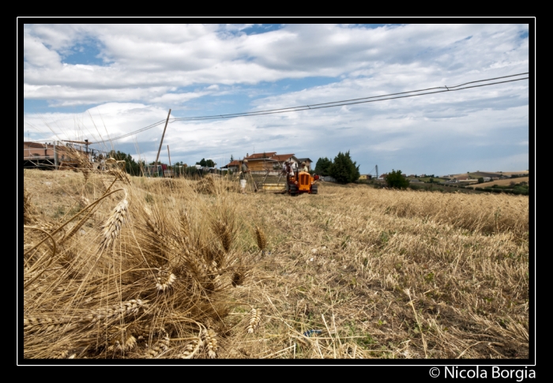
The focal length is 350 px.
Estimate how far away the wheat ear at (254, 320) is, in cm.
289.4
